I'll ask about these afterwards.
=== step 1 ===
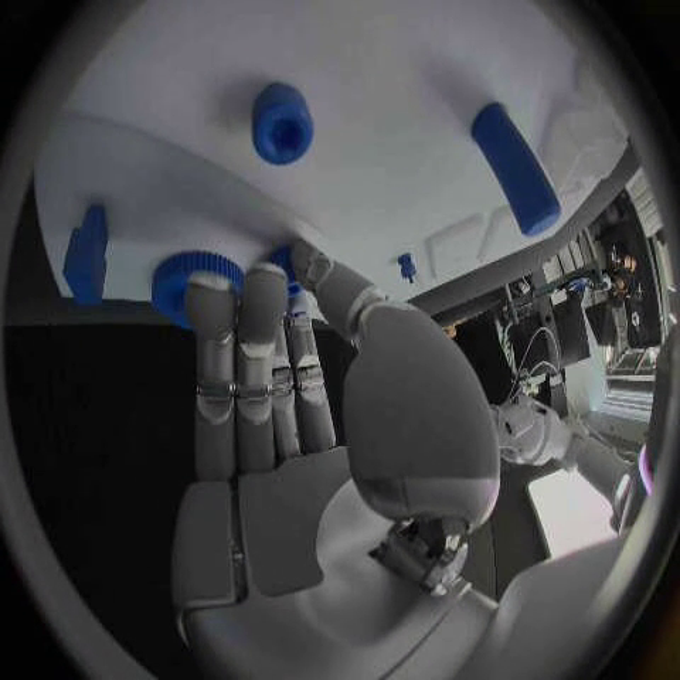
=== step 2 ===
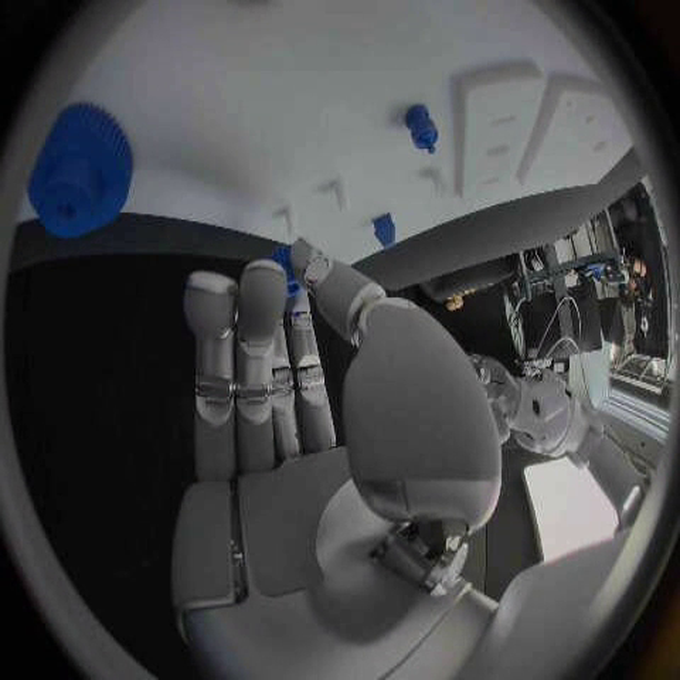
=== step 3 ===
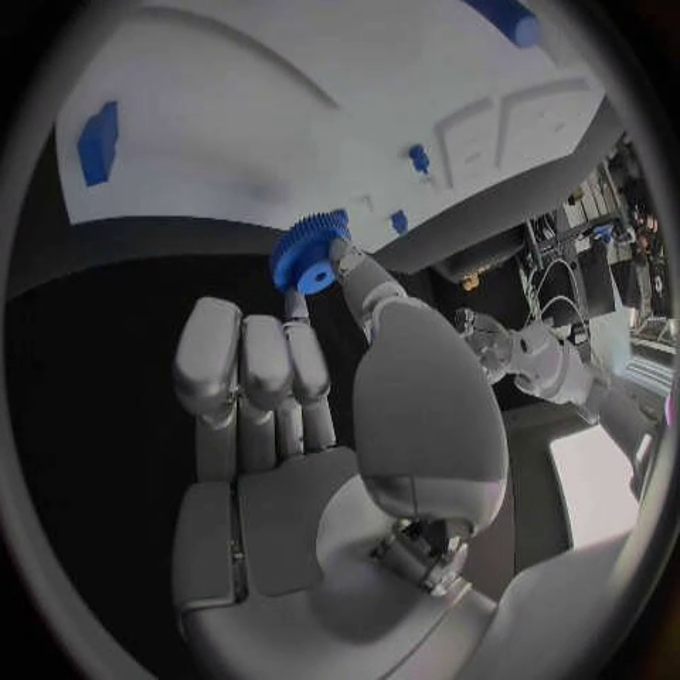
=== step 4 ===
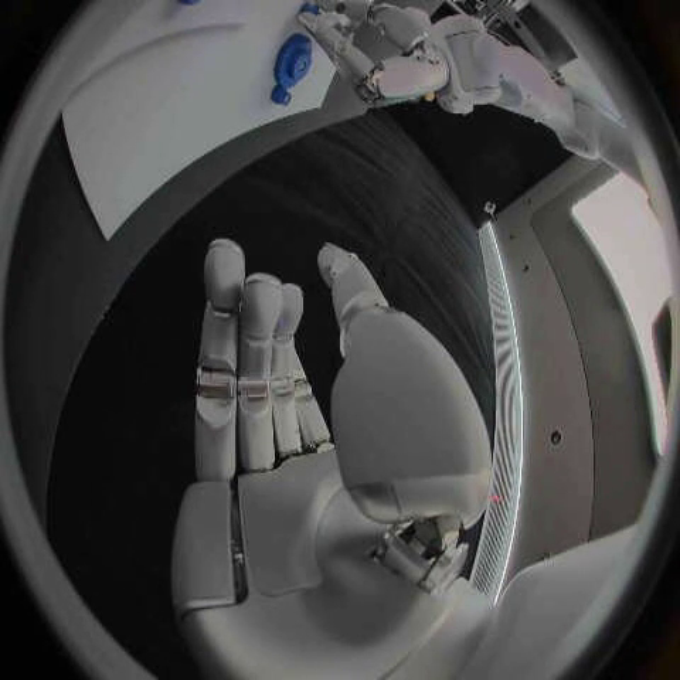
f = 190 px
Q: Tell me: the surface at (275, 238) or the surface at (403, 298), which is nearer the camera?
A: surface at (275, 238)
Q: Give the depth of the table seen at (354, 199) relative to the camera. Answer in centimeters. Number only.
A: 100.6
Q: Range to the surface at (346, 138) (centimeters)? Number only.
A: 112.5
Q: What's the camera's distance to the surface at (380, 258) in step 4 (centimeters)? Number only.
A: 100.5
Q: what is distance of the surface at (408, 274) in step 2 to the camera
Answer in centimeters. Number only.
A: 46.5
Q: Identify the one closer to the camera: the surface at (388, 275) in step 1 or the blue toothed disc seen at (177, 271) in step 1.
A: blue toothed disc seen at (177, 271) in step 1
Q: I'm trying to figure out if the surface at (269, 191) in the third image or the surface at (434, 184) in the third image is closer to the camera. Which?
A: surface at (269, 191) in the third image
